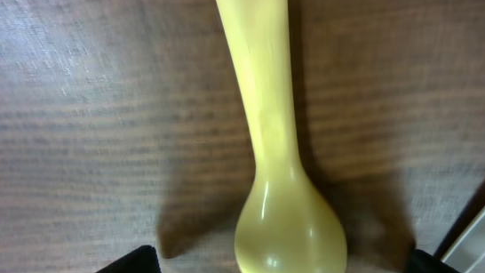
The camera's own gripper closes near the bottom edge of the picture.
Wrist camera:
**Question:** which way in the cam pic up or down so the jaws face the yellow spoon at pixel <290, 244>
**Answer:** up

